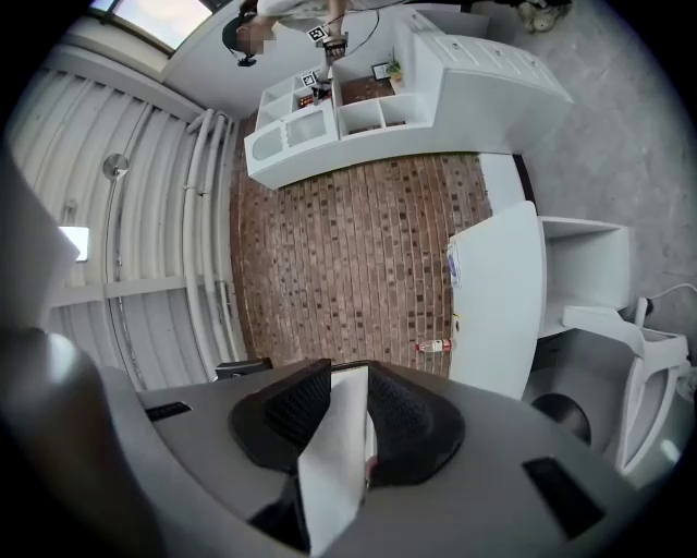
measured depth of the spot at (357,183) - 102.2 centimetres
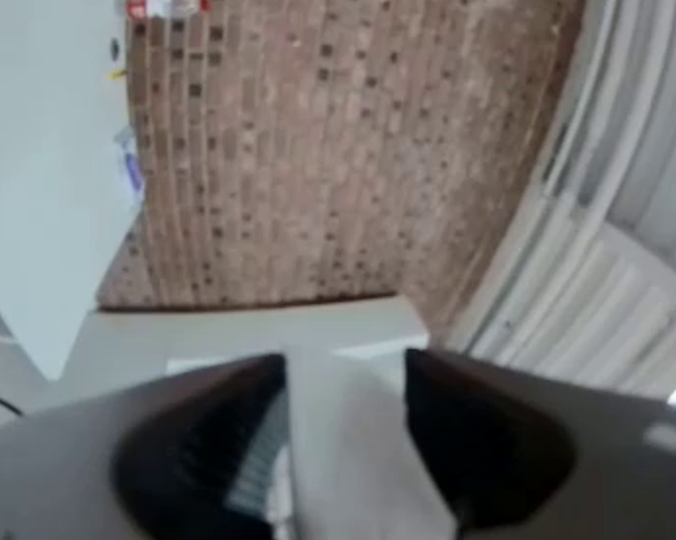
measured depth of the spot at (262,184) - 100.2 centimetres
